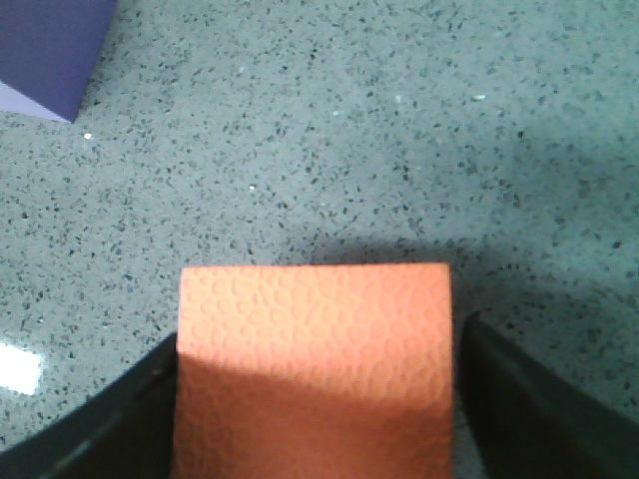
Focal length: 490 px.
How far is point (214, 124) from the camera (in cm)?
20.0
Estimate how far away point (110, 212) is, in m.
0.203
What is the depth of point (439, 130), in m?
0.177
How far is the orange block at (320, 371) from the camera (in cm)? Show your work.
Physical span ≈ 5.0 cm
Edges: (179, 371), (451, 371)
Span in pixels = 451 - 179 = 272 px
Depth = focal length · physical span / span in pixels = 490 · 5.0 / 272 = 9.0 cm
